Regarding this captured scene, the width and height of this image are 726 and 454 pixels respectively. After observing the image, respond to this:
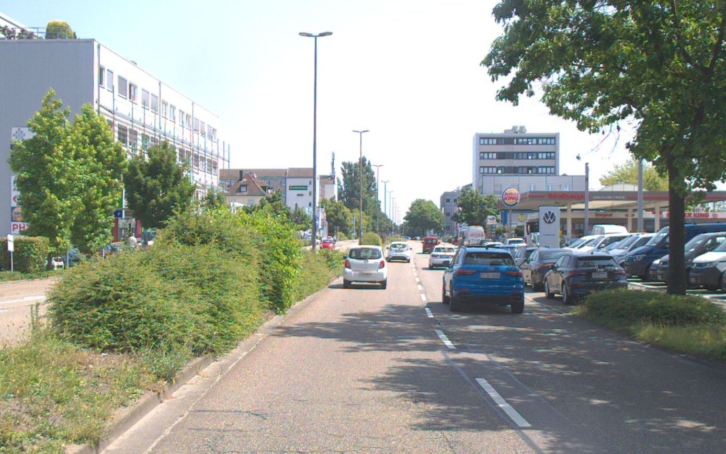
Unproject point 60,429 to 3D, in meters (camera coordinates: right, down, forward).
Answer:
(-2.21, 1.41, 6.09)

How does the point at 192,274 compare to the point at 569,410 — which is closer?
the point at 569,410

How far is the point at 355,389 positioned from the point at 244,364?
220 cm

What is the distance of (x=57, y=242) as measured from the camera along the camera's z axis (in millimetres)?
36533

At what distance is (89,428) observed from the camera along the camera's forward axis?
622 centimetres

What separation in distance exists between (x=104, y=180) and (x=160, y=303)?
3346 cm

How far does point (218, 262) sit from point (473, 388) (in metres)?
4.57

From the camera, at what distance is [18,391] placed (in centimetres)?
674

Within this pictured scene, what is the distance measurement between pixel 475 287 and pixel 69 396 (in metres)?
14.1

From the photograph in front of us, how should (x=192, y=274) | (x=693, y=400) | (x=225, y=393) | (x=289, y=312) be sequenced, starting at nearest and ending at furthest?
(x=225, y=393) < (x=693, y=400) < (x=192, y=274) < (x=289, y=312)

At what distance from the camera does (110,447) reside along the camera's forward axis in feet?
20.8

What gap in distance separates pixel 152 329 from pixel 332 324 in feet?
27.3

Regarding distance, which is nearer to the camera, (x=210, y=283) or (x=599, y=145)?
(x=210, y=283)

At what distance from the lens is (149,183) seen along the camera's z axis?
53.0m

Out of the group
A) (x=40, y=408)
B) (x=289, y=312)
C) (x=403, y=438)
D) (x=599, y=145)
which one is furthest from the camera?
(x=599, y=145)

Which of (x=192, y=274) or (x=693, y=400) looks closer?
(x=693, y=400)

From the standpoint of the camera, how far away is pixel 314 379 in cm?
1013

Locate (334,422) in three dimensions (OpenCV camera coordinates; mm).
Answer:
(-258, 1685, 7599)

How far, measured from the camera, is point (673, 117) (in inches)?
710

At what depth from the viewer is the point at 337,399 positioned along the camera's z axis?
878 centimetres

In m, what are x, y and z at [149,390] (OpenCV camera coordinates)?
(-2.09, 1.53, 8.19)

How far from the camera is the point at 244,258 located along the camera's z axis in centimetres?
1442

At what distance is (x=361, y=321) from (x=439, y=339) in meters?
3.65
